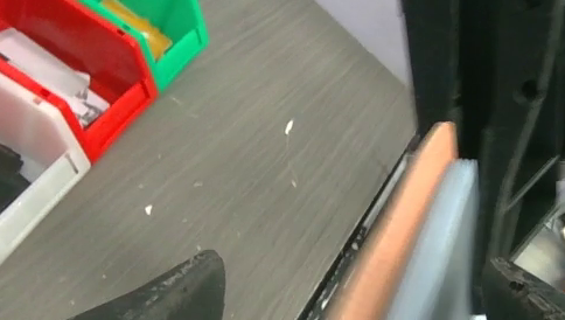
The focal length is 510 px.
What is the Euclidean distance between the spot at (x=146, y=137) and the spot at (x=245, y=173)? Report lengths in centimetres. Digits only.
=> 11.6
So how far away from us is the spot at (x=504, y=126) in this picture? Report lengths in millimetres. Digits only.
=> 175
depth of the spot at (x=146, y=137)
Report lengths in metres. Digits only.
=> 0.578
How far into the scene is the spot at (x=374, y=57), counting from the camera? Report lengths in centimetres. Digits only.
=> 88.4
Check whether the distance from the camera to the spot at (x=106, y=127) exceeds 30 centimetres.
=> yes
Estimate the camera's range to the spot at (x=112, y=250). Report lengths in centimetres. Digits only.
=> 49.2
